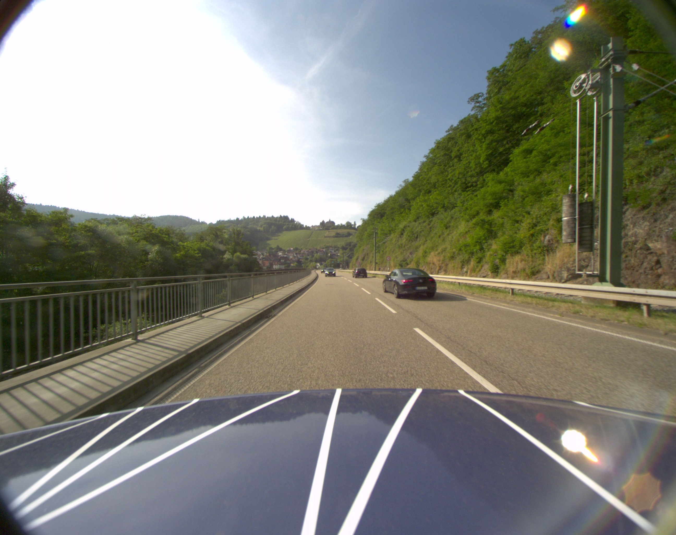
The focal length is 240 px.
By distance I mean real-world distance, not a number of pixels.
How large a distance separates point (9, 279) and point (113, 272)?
8592mm

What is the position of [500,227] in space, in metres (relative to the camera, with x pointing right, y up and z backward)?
(14.73, 3.92, -21.65)

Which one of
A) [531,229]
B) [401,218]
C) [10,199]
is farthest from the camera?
[401,218]

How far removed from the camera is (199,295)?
697 centimetres

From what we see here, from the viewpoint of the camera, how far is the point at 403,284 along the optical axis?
987cm

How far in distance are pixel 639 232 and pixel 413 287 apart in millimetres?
12875

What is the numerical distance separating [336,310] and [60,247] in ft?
99.0

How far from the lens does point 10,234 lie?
21084mm

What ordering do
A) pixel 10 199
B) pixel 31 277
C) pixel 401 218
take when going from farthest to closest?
pixel 401 218 > pixel 10 199 > pixel 31 277

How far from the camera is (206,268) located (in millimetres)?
50989

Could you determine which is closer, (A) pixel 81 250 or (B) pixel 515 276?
(B) pixel 515 276

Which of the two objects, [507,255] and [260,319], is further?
[507,255]

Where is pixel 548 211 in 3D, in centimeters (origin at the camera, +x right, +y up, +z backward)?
(1567, 435, -1780)

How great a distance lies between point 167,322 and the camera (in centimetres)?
558

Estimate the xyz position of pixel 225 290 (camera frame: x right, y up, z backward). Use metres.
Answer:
(-4.15, -0.73, -8.68)

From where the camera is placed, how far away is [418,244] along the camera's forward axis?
155ft

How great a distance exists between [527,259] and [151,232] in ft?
165

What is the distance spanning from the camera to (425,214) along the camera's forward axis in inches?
1918

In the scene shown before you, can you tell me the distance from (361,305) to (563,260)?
48.5 ft

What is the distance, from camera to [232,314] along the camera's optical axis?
7.95 metres

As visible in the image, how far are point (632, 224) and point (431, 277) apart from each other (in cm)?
1206

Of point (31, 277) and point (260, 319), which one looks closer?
point (260, 319)

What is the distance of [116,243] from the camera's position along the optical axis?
2820 cm
